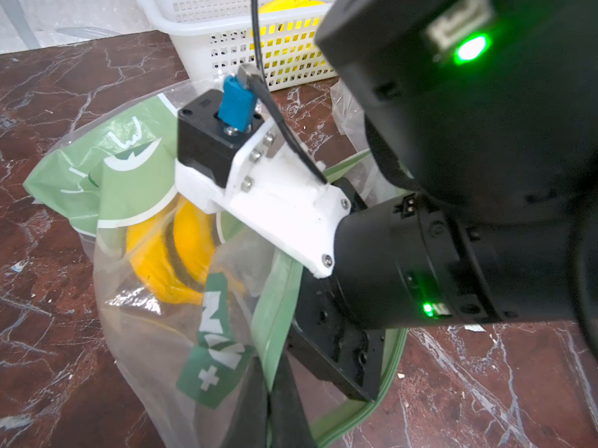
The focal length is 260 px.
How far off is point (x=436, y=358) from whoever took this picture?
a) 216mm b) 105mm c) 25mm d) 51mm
a
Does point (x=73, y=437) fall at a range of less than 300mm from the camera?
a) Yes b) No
a
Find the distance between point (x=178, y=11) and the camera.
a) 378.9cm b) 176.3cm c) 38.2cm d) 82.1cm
c
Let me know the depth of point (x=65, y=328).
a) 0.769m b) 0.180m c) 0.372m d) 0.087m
b
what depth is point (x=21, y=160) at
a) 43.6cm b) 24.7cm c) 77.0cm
b
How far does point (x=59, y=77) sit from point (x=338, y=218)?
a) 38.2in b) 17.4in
b
